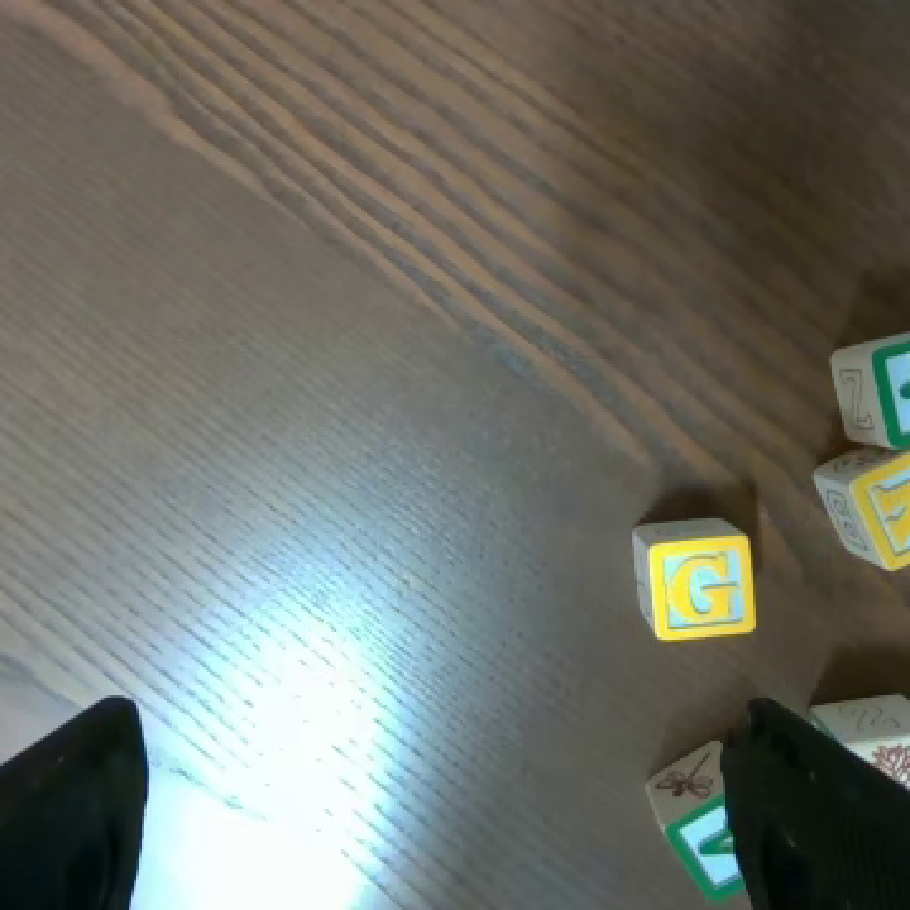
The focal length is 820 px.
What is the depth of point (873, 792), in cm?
6.9
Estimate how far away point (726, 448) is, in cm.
27.0
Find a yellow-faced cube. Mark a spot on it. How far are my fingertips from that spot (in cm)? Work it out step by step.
Where the fingertips would meet: pixel (420, 748), depth ≈ 9.5 cm
Yellow-faced cube: pixel (693, 559), depth ≈ 24.5 cm
Ahead = object depth − fingertip depth = 24.5 − 9.5 = 15.0 cm
Right of the fingertips ≈ 8.0 cm
Down from the fingertips ≈ -0.3 cm
Total distance = √(ahead² + right² + down²) = √(15.0² + 8.0² + (-0.3)²) = 17.0 cm
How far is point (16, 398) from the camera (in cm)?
28.9
